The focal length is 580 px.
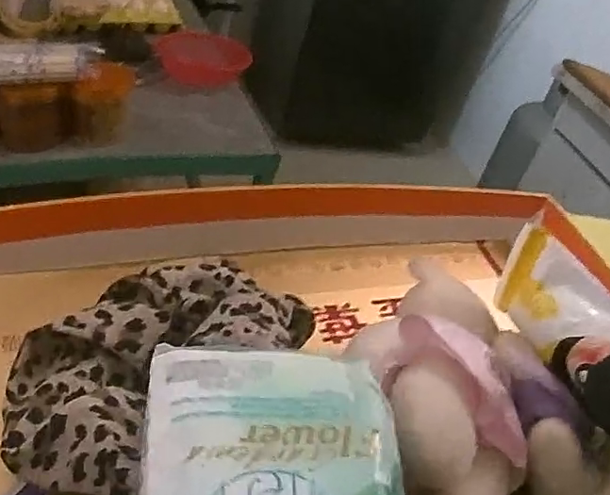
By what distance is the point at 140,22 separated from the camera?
3.760 feet

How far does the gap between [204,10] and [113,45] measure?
0.83 metres

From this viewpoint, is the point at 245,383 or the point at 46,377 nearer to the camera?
the point at 245,383

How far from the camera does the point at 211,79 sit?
1014 millimetres

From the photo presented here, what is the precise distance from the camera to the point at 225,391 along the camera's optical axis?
11.1 cm

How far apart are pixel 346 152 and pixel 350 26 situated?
1.525 ft

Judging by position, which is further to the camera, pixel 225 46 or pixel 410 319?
pixel 225 46

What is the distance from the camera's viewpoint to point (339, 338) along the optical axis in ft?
0.72

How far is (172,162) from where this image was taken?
0.83 meters

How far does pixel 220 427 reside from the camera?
0.341 feet

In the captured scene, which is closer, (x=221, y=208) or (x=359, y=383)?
(x=359, y=383)

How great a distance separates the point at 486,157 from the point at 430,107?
10.71 inches

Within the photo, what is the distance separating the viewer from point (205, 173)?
85.7 centimetres

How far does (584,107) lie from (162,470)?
1.14 metres

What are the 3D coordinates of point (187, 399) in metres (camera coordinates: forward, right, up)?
(0.108, -0.023, -0.029)

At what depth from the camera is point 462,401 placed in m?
0.13

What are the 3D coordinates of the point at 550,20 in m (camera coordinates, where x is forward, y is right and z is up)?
(1.723, 0.813, 0.787)

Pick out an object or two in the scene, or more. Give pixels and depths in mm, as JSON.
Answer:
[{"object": "orange box", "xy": [227, 208], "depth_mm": 228}]
